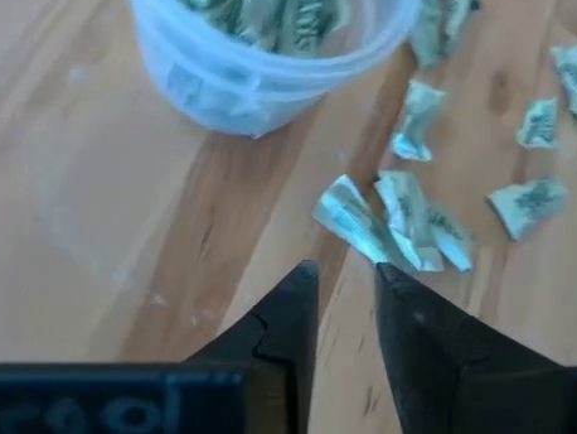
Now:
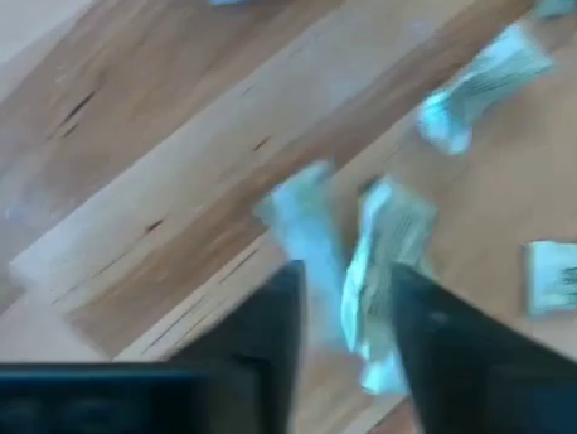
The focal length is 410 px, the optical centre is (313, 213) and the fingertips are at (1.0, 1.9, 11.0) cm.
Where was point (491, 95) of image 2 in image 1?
[424, 122]
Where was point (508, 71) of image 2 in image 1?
[426, 106]
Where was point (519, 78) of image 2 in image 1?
[433, 107]
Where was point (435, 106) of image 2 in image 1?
[400, 140]
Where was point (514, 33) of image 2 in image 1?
[416, 84]
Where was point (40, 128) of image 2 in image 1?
[189, 258]
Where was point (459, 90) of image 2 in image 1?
[408, 126]
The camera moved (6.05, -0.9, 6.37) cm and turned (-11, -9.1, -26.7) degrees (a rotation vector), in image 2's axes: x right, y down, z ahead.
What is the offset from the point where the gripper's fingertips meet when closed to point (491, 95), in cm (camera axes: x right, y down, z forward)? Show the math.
Same point in image 1: (424, 122)
Lens distortion: small
Corrected for the turn = (424, 122) rotated by (11, 9.1, 26.7) degrees = (556, 113)
Disparity in x = 556 − 491 = 65 px
Pixels from centre = 556 − 313 = 243 px
Depth = (focal length × move right − pixels from centre × move ahead) ÷ disparity = (410 × 6.05 − 243 × 6.37) ÷ 65 = (2480.5 − 1547.91) ÷ 65 = 932.59 ÷ 65 = 14.3 cm
Right of the camera = (x − centre x) × depth ÷ focal length = (491 − 313) × 14.3 ÷ 410 = 6.2 cm
Down from the camera = (y − centre y) × depth ÷ focal length = (95 − 213) × 14.3 ÷ 410 = -4.1 cm
From the fingertips = (right, down, depth) − fingertips = (6.2, -4.1, 14.3) − (1.0, 1.9, 11.0) = (5.2, -6.0, 3.3) cm
Between the fingers? no
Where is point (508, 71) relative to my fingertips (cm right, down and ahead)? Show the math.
Same point in image 1: (426, 106)
Lens distortion: small
Corrected for the turn = (426, 106) rotated by (11, 9.1, 26.7) degrees = (569, 97)
Disparity in x = 569 − 508 = 61 px
Pixels from centre = 569 − 313 = 256 px
Depth = (focal length × move right − pixels from centre × move ahead) ÷ disparity = (410 × 6.05 − 256 × 6.37) ÷ 61 = (2480.5 − 1630.72) ÷ 61 = 849.78 ÷ 61 = 13.9 cm
Right of the camera = (x − centre x) × depth ÷ focal length = (508 − 313) × 13.9 ÷ 410 = 6.6 cm
Down from the camera = (y − centre y) × depth ÷ focal length = (71 − 213) × 13.9 ÷ 410 = -4.8 cm
From the fingertips = (right, down, depth) − fingertips = (6.6, -4.8, 13.9) − (1.0, 1.9, 11.0) = (5.6, -6.7, 2.9) cm
Between the fingers? no
